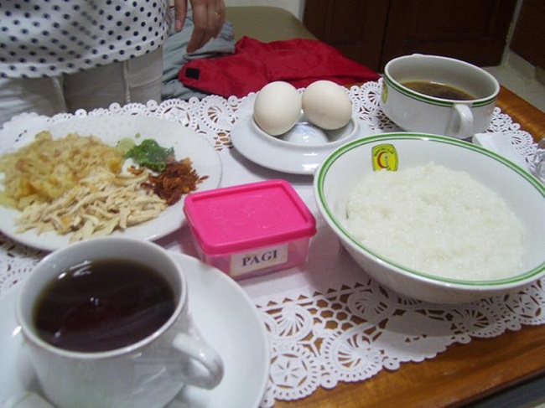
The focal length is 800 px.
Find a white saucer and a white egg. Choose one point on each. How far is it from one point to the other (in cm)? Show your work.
White saucer: at (293, 145), depth ≈ 75.7 cm
White egg: at (277, 107), depth ≈ 76.7 cm
Gap across the image ≈ 4.0 cm
Depth gap = 76.7 - 75.7 = 1.0 cm
Total distance = √(gap across the image² + depth gap²) = √(4.0² + 1.0²) = 4.1 cm
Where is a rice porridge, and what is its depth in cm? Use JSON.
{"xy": [437, 224], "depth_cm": 65.1}
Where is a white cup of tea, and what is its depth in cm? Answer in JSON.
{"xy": [438, 95], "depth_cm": 82.4}
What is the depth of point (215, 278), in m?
0.615
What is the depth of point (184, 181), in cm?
71.8
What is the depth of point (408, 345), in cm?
61.5
